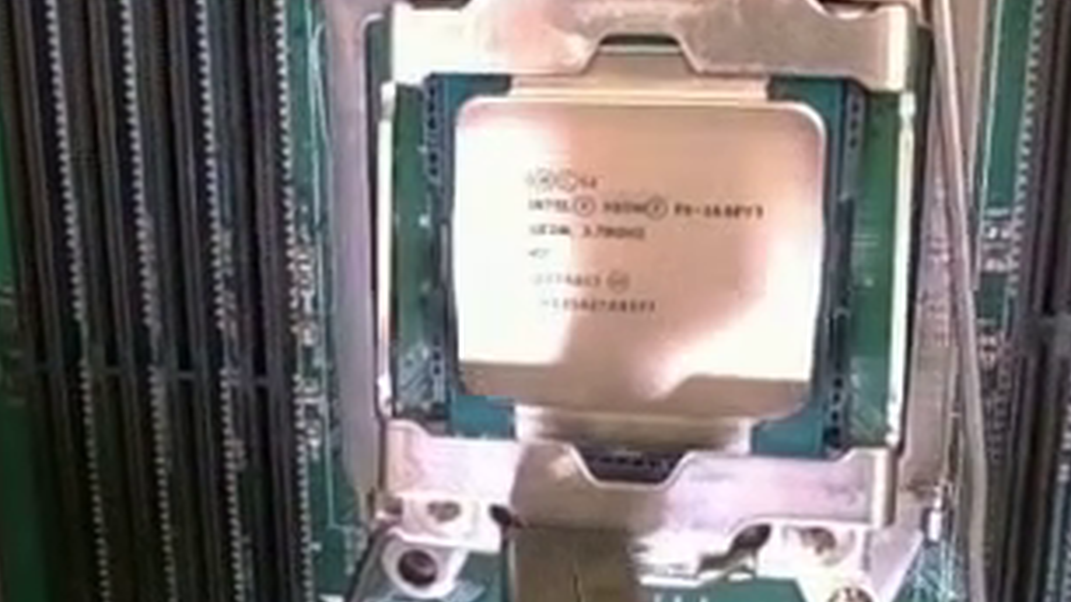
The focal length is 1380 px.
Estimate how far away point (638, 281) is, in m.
0.161
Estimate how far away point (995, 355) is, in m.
0.161
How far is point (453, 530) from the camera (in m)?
0.178
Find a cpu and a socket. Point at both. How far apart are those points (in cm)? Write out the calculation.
Cpu: at (635, 257), depth: about 16.1 cm
Socket: at (652, 26), depth: about 15.5 cm
Difference across the image: about 2.6 cm
Depth difference = 16.1 - 15.5 = 0.6 cm
Straight-line distance = sqrt(difference across the image^2 + depth difference^2) = sqrt(2.6^2 + 0.6^2) = 2.7 cm
